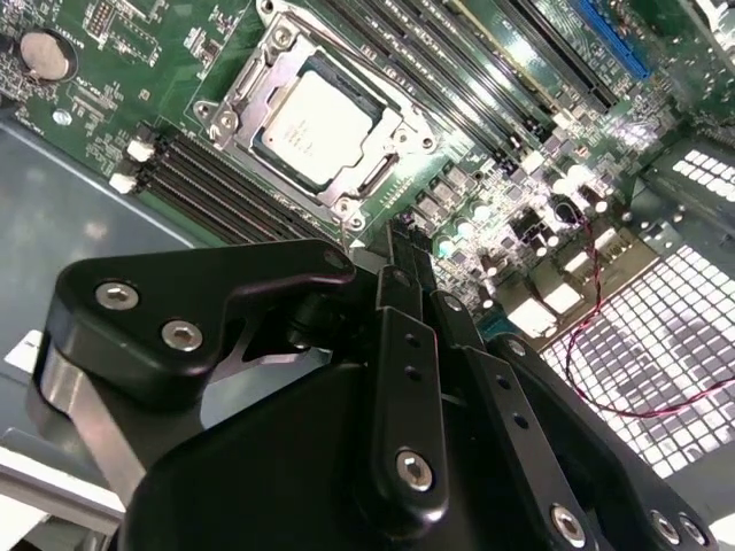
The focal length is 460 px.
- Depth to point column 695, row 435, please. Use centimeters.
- 16.6 centimeters.
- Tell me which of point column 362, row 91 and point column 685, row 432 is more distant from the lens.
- Point column 362, row 91.
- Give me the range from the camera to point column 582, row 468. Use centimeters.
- 9.3 centimeters.
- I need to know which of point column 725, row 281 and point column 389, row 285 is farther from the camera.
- Point column 725, row 281.
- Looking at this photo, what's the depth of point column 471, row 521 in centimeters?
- 6.8 centimeters.
